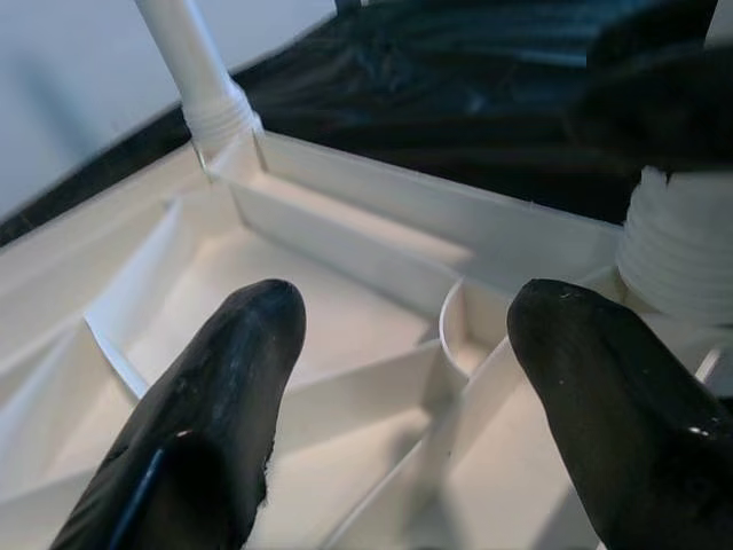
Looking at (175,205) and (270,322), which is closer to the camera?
(270,322)

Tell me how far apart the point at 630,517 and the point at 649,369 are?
2.1 centimetres

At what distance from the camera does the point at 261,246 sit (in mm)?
259

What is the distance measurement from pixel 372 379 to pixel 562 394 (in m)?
0.077

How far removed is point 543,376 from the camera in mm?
87

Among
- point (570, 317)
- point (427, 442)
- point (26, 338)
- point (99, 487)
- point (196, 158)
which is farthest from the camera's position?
point (196, 158)

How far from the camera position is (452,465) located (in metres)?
0.140

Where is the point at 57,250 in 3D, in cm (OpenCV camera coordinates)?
(-15.6, -1.1, 23.2)

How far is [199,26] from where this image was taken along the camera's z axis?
29.7 cm

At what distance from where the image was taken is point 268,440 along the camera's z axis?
3.04 inches

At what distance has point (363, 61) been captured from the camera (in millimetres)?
451

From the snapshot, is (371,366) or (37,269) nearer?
(371,366)

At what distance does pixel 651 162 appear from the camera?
109mm

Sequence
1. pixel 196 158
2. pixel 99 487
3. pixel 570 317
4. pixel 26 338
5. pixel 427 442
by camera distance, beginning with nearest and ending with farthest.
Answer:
pixel 99 487
pixel 570 317
pixel 427 442
pixel 26 338
pixel 196 158

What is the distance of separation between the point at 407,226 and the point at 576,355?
166 mm

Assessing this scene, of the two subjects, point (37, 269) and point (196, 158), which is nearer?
point (37, 269)

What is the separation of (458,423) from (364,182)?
14.8cm

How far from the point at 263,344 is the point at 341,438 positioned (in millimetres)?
88

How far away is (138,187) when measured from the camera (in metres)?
0.275

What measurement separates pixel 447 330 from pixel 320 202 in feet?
0.467

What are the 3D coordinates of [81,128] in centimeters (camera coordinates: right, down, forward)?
(-25.7, -12.7, 41.4)

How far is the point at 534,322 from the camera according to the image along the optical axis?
90 mm

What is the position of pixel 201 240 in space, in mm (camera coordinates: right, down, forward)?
(-97, -18, 268)
